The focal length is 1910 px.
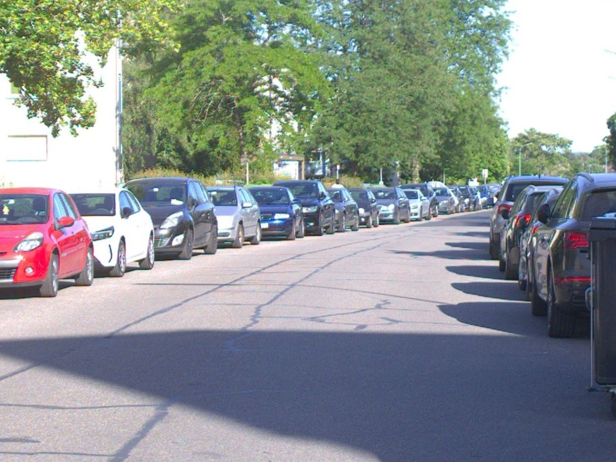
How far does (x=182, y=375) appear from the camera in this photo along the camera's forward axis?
1527 cm

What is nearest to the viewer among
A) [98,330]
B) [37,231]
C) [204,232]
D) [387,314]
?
[98,330]

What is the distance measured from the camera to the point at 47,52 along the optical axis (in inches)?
1771

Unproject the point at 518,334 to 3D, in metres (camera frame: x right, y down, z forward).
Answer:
(2.17, 1.07, 19.86)

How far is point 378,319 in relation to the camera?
2140cm

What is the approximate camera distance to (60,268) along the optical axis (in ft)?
82.7

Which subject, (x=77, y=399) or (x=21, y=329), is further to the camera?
(x=21, y=329)

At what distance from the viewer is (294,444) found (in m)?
11.2

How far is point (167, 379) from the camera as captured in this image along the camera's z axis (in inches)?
587

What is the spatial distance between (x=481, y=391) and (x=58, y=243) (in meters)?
12.0

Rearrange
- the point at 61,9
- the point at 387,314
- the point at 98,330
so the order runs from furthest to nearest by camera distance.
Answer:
the point at 61,9, the point at 387,314, the point at 98,330

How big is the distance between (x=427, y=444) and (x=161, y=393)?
3.08 metres

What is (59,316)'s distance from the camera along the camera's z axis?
72.5ft

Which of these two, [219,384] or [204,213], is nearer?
[219,384]

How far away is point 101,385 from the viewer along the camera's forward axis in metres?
14.5

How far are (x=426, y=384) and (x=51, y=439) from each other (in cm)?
409

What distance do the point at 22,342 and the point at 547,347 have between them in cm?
512

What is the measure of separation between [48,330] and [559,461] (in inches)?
409

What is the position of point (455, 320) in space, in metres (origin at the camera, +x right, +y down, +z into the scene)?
(1.65, 1.00, 21.46)

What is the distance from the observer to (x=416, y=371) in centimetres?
1590

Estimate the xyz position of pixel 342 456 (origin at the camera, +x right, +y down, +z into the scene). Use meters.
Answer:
(0.19, 1.27, 10.91)

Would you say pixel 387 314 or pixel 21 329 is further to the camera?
pixel 387 314

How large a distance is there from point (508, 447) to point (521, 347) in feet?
23.5
